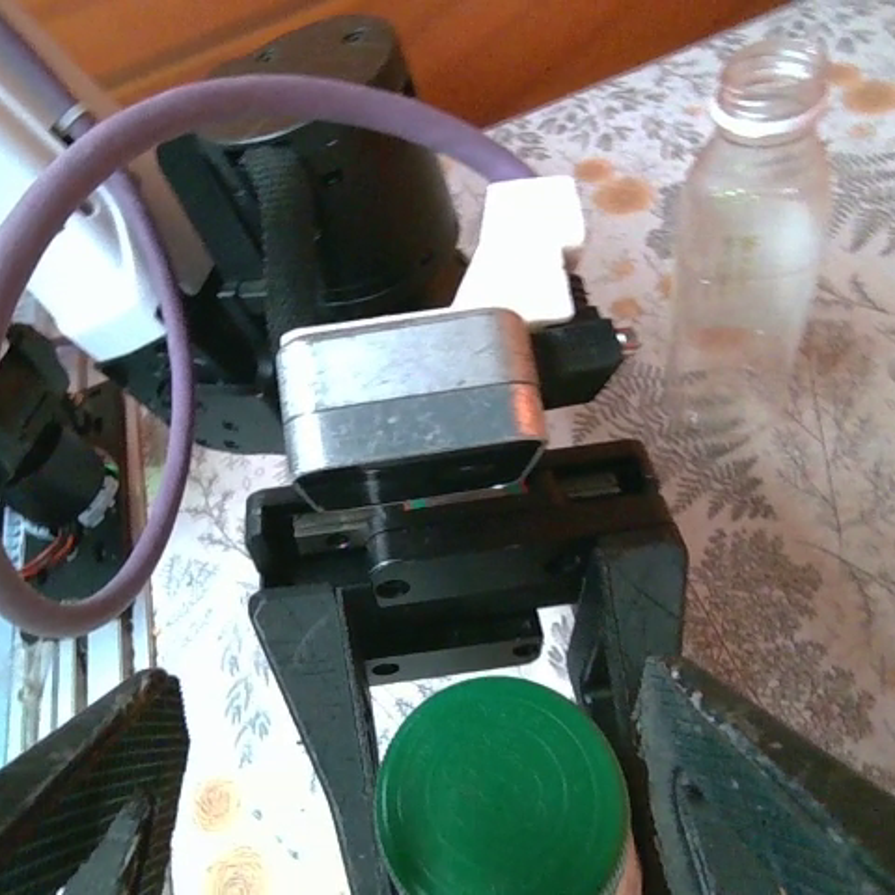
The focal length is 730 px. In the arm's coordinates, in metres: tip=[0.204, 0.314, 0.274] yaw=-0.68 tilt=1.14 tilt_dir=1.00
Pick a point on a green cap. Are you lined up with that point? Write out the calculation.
Green cap: pixel (500, 800)
Going straight down, the gripper lands at: (448, 749)
Error right in the picture ≈ 0.008 m
Error up in the picture ≈ -0.008 m
Picture right, in the arm's axes = (cos(yaw), sin(yaw)) = (cos(-0.68), sin(-0.68)) = (0.778, -0.629)
Picture up, in the arm's axes = (-sin(yaw), cos(yaw)) = (0.629, 0.778)
Move = error right · picture right + error up · picture up = 0.008 · (0.778, -0.629) + (-0.008) · (0.629, 0.778) = (0.001, -0.011) m
Goal = tip + move = (0.204, 0.314) + (0.001, -0.011) = (0.205, 0.303) m
Length of the move = √(0.001² + (-0.011)²) = 0.011 m
Lined up (within 0.02 m)? 0.011 < 0.02, so yes
